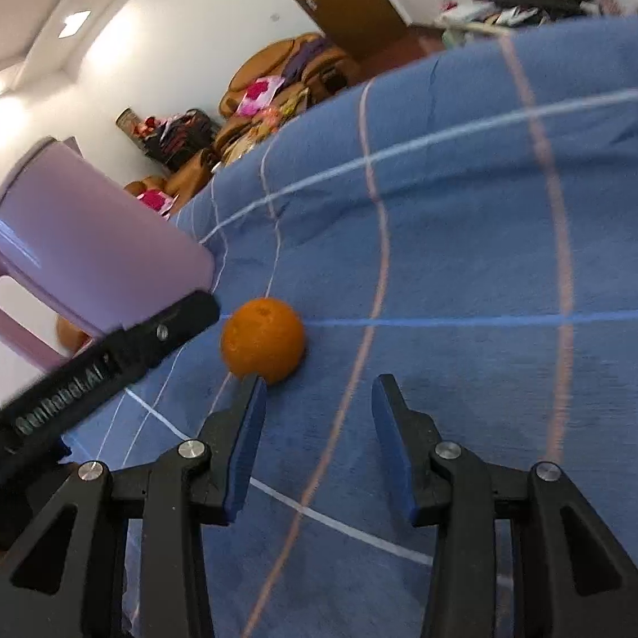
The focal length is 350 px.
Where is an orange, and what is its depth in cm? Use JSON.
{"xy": [263, 339], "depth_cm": 16.6}
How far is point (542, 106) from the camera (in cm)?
10.6
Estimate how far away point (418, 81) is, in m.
0.15
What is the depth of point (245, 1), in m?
2.72
